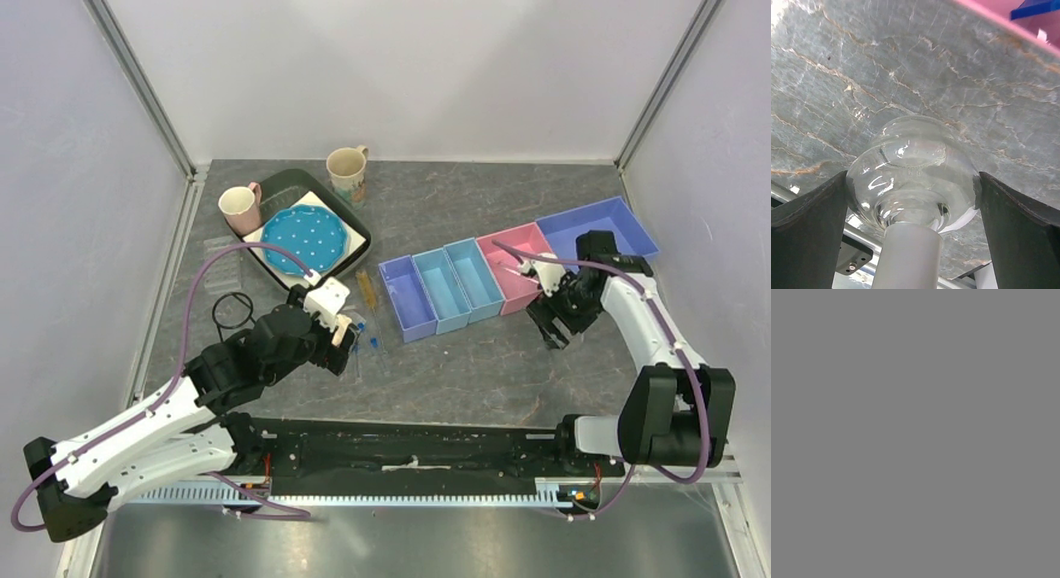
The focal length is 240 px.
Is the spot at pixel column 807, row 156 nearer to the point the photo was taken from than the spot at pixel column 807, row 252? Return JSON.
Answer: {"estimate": false}
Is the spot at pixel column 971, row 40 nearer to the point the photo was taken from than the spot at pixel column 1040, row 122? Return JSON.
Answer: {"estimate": true}
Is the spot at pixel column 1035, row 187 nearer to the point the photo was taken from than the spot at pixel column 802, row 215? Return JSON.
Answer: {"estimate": false}
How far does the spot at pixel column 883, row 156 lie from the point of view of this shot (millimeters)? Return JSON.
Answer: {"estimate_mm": 122}
